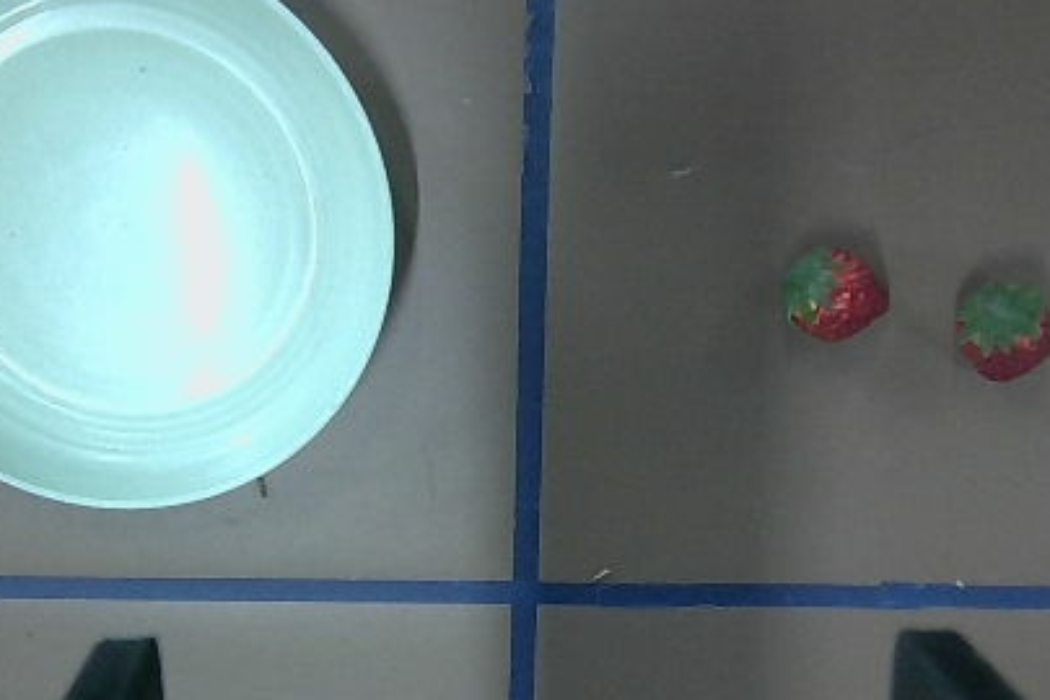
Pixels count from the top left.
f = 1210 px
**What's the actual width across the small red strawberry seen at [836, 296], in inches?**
Somewhere near 1.2 inches.

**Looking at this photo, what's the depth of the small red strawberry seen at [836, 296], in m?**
Roughly 0.407 metres from the viewpoint.

